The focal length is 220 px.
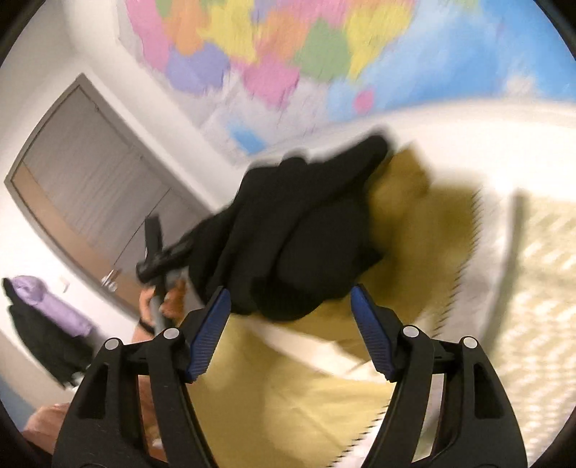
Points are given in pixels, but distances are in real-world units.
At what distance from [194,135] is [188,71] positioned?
264mm

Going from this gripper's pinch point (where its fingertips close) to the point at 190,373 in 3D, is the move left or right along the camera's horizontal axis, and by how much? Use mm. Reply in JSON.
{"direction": "left", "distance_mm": 32}

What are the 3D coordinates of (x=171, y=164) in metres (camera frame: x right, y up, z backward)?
(-0.628, 0.391, -1.028)

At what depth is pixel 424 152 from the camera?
197 mm

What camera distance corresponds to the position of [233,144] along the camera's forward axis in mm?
471

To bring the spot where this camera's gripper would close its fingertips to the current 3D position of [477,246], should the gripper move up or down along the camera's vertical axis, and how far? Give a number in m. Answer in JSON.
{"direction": "up", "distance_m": 0.027}

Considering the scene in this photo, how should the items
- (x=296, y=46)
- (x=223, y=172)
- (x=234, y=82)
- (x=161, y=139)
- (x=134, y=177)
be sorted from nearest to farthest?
1. (x=296, y=46)
2. (x=234, y=82)
3. (x=223, y=172)
4. (x=161, y=139)
5. (x=134, y=177)

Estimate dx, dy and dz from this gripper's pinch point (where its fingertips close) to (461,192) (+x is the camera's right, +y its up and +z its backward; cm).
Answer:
(19.4, 8.7, -6.1)

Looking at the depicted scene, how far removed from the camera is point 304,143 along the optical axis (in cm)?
32.4

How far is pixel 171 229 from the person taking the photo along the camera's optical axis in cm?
117.3

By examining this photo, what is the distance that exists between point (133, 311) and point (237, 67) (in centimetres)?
156.4

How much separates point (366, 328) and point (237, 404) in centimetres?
31.9

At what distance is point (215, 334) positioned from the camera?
0.271 ft

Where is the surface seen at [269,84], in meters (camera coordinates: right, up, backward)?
(-0.027, 0.212, -0.255)

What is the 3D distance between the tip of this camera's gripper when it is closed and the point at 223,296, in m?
0.05

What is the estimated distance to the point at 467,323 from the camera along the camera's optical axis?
146mm

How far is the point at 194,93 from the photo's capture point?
0.37 meters

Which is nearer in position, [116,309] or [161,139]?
[161,139]

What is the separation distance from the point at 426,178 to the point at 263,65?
250 millimetres

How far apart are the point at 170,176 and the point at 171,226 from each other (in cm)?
29.0

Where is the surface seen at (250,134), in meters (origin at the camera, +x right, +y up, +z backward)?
(-0.073, 0.198, -0.393)

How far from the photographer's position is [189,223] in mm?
1213

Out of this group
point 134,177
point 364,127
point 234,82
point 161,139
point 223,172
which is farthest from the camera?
point 134,177

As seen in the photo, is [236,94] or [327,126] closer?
[327,126]

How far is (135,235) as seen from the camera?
1.10m

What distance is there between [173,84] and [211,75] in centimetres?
18.3

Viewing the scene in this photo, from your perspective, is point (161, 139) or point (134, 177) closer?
point (161, 139)
